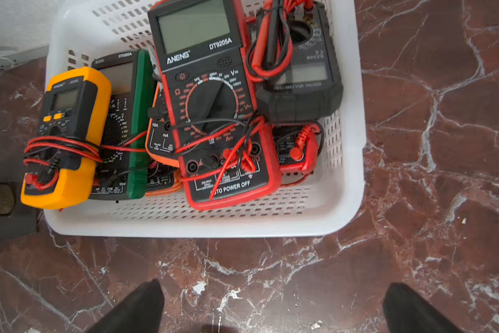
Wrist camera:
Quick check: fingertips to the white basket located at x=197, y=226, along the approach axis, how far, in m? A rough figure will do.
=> Around 0.10 m.
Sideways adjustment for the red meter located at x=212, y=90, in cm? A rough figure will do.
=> Left 5 cm.
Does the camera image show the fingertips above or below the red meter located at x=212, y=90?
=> Below.
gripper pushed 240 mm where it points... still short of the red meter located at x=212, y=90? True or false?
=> False.
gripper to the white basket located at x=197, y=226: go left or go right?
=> Left.
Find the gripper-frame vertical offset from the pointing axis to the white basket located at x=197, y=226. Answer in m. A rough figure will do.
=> Down 0.06 m.
